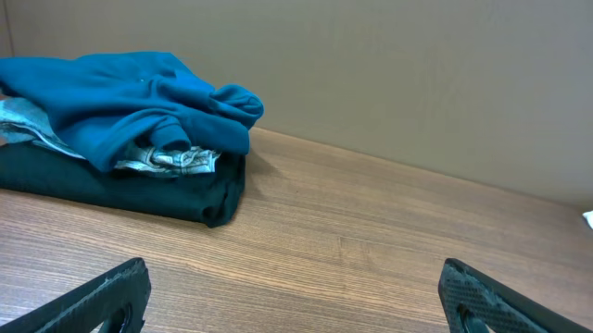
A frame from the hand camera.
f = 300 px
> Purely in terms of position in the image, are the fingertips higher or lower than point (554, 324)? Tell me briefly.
The fingertips are higher in the image.
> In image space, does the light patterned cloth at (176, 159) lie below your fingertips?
No.
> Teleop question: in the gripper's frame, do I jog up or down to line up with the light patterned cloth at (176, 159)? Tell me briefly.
Move the gripper down.
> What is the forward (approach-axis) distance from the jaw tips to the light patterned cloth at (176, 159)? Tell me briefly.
229mm or so.
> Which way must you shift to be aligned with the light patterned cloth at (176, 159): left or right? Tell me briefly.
left
